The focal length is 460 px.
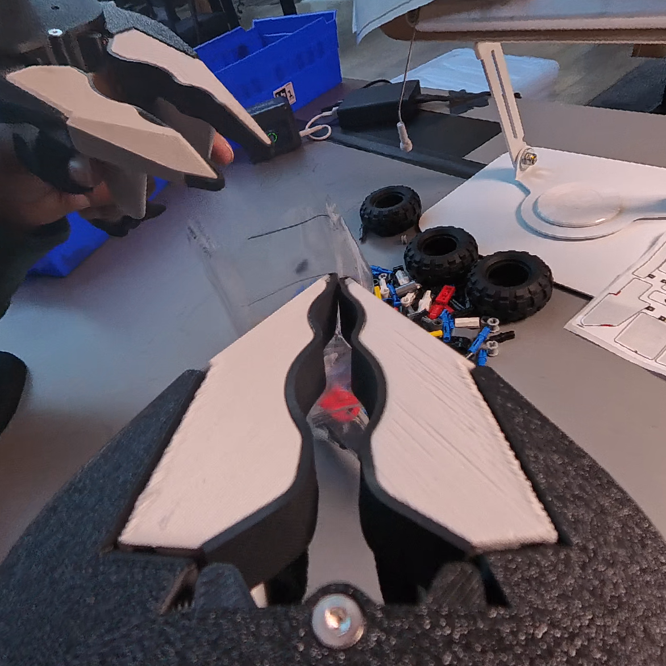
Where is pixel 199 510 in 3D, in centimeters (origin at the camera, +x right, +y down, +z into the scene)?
(-2.0, 2.6, 6.9)

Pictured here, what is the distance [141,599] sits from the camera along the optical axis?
5.8 cm

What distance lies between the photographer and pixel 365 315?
114 mm

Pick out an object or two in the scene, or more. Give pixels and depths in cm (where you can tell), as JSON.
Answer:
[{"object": "blue bin", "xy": [275, 59], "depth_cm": 65.9}, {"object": "white stand", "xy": [594, 195], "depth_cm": 36.1}, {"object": "clear plastic bag", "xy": [269, 254]}]

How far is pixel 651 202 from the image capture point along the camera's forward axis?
0.344m

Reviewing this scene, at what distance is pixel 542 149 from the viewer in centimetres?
44.5

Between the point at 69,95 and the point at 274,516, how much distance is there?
20.4 cm

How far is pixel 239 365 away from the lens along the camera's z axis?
98mm

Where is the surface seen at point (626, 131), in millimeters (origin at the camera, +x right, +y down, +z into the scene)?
(285, -197, 436)

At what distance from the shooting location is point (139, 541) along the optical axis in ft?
0.213

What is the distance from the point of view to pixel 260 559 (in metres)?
0.070

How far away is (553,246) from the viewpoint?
34.4cm
